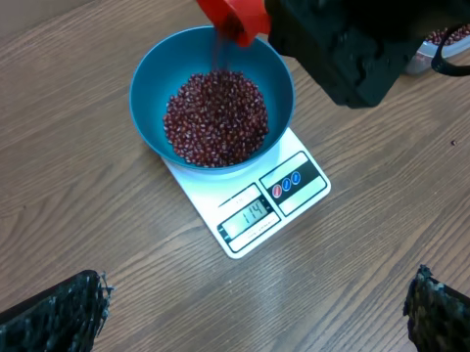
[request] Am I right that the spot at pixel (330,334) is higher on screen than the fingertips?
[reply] no
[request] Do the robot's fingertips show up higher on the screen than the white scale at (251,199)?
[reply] no
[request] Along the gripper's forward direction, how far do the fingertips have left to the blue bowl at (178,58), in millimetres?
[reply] 314
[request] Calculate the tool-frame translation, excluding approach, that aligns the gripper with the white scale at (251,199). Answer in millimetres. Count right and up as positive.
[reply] (-10, -117)
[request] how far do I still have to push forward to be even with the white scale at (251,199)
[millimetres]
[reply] 255
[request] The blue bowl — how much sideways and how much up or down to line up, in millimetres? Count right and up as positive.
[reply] (-93, 35)
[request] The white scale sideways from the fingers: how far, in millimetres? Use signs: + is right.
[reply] -10
